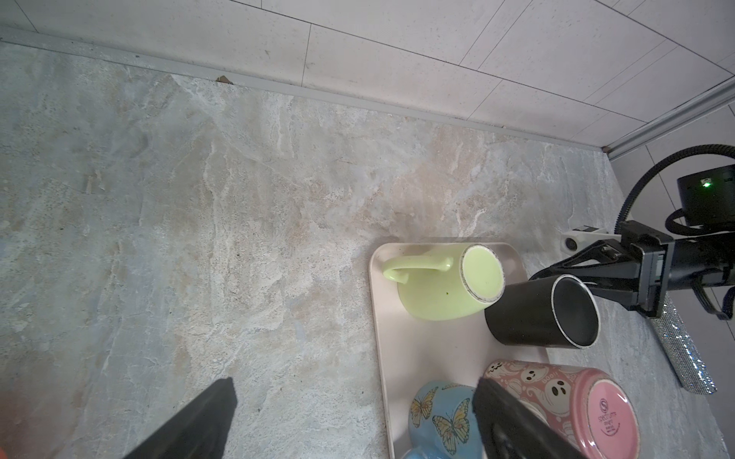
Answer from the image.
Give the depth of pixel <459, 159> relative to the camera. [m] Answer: 0.449 meters.
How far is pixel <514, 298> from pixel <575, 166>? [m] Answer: 0.438 meters.
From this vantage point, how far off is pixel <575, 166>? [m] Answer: 0.575 meters.
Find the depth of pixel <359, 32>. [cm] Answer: 34.8 centimeters.
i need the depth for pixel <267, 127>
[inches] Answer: 13.3 inches.
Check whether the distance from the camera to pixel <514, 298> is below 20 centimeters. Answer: No.
